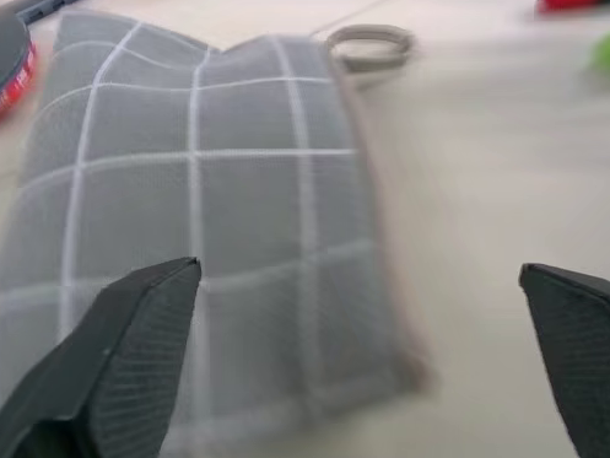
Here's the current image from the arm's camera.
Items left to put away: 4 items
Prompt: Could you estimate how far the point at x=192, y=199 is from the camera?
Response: 160mm

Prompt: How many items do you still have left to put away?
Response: I have 4 items left to put away.

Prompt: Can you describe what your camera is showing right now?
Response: A blurry grey fabric item with white grid lines lies on a pale surface between two dark gripper fingers, with bits of other objects along the top and sides.

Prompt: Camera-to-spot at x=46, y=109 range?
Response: 198mm

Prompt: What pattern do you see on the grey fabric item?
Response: A grid of white lines

